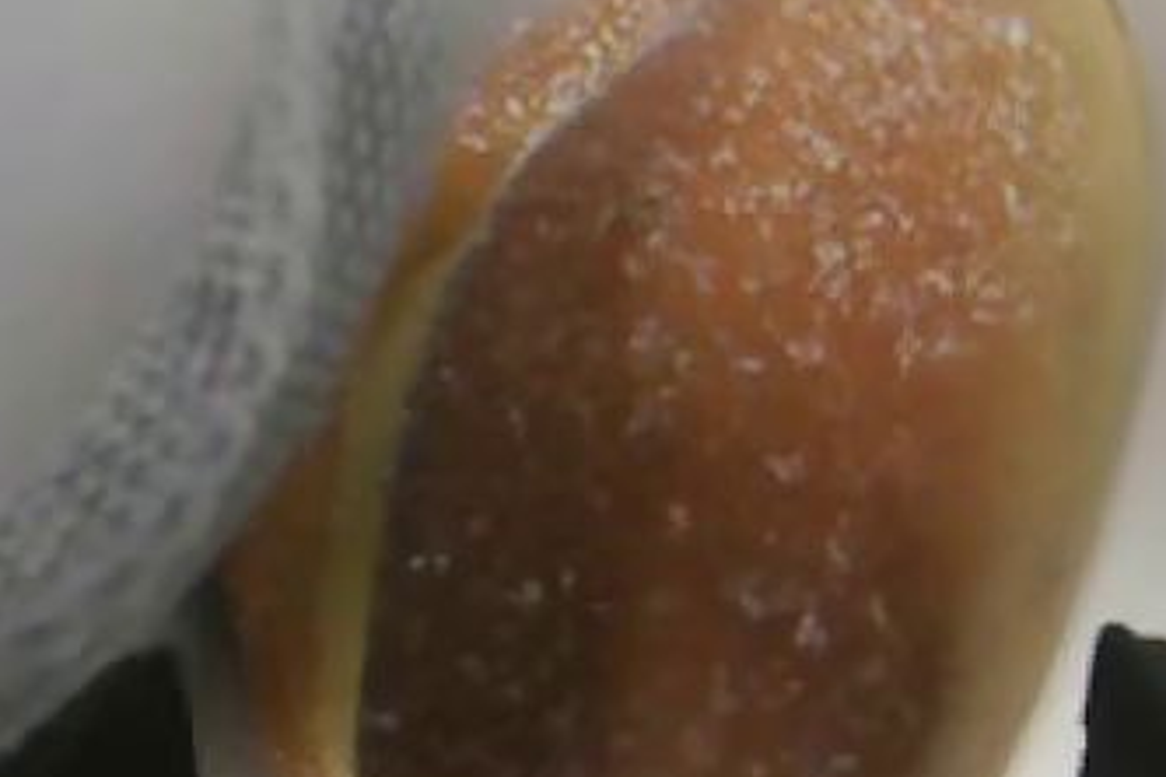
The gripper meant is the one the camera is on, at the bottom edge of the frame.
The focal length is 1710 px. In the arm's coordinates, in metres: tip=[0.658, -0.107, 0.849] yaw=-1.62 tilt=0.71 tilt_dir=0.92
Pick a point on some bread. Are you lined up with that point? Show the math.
Bread: at (712, 502)
Where the gripper would land if lowered straight down: (632, 762)
Error right in the picture: about 0.010 m
Error up in the picture: about 0.020 m
Picture right, in the arm's axes = (cos(yaw), sin(yaw)) = (cos(-1.62), sin(-1.62)) = (-0.049, -0.999)
Picture up, in the arm's axes = (-sin(yaw), cos(yaw)) = (0.999, -0.049)
Move = error right * picture right + error up * picture up = 0.010 * (-0.049, -0.999) + 0.020 * (0.999, -0.049) = (0.019, -0.011) m
Target = tip + move = (0.658, -0.107) + (0.019, -0.011) = (0.677, -0.118) m
Distance to move = sqrt(0.019^2 + (-0.011)^2) = 0.022 m
Lined up (within 0.02 m)? 0.022 >= 0.02, so no
